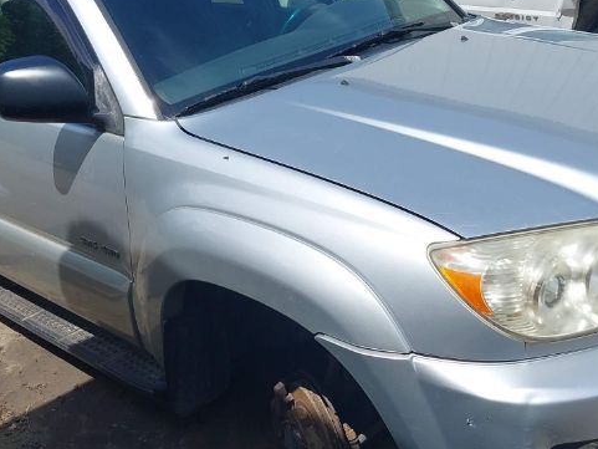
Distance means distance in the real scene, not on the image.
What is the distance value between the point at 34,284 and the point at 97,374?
52cm

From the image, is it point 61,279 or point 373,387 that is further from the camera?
point 61,279

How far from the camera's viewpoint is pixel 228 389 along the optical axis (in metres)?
3.33

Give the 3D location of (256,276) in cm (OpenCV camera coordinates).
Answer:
(-12, 14, 246)

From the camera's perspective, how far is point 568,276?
2.19 m

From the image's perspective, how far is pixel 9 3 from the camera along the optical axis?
338 centimetres

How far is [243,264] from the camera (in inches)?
97.8

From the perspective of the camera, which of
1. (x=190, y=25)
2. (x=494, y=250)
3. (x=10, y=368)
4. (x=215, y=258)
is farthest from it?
(x=10, y=368)

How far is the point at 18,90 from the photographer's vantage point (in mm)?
2785

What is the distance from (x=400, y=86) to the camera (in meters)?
2.90

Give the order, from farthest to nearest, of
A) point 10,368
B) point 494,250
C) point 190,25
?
point 10,368, point 190,25, point 494,250

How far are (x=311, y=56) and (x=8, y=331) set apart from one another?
7.50 ft

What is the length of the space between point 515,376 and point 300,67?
1.43m

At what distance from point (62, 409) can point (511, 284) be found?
2244 mm

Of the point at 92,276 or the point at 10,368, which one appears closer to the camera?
the point at 92,276

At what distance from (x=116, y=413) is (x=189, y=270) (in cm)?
121

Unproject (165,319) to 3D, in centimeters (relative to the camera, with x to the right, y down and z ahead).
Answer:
(-44, 31, 294)

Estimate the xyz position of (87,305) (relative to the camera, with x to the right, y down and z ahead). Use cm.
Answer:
(-80, 31, 336)

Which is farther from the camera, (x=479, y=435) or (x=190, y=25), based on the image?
(x=190, y=25)

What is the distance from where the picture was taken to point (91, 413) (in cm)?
366

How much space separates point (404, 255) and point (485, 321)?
0.80 feet

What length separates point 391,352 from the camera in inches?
87.8

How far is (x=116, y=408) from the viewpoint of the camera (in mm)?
3667
